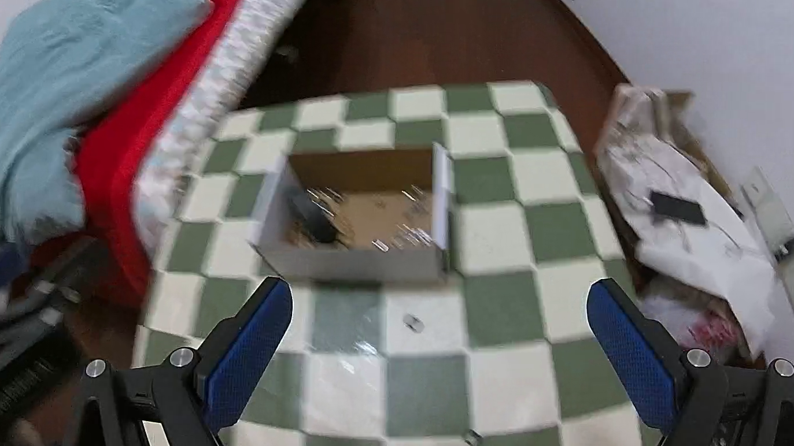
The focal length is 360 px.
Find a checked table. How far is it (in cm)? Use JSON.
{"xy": [499, 248], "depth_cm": 35.6}
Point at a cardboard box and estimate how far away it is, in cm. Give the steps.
Position in the image: (355, 225)
Opposite edges: (349, 281), (351, 151)
Size in the image = sqrt((351 - 349)^2 + (281 - 151)^2) = 130 px
Actual size: about 13.3 cm
Depth = focal length * actual size / size in the image = 360 * 13.3 / 130 = 36.8 cm
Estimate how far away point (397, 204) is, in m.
0.40
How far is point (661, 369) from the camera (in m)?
0.06
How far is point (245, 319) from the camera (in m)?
0.08
